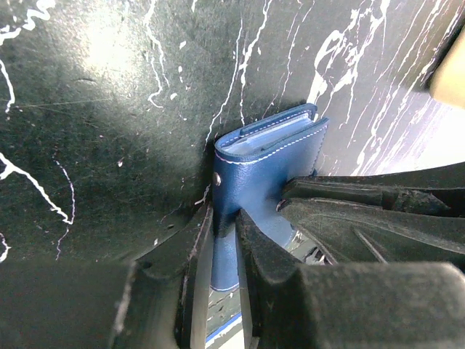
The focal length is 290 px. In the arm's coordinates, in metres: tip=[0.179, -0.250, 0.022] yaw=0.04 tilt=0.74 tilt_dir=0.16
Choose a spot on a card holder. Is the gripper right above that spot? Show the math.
Card holder: pixel (270, 156)
Going straight down, the gripper lands at: (223, 212)
Gap right in the image ≈ 0.020 m
Gap up in the image ≈ 0.035 m
Image right, in the arm's axes = (cos(yaw), sin(yaw)) = (cos(0.04), sin(0.04)) = (0.999, 0.040)
Image up, in the arm's axes = (-sin(yaw), cos(yaw)) = (-0.040, 0.999)
Move = gap right · image right + gap up · image up = 0.020 · (0.999, 0.040) + 0.035 · (-0.040, 0.999) = (0.019, 0.036) m
New position = tip + move = (0.179, -0.250) + (0.019, 0.036) = (0.198, -0.214) m
Distance to move = √(0.019² + 0.036²) = 0.041 m
Lined up (within 0.02 m)? 0.041 ≥ 0.02, so no
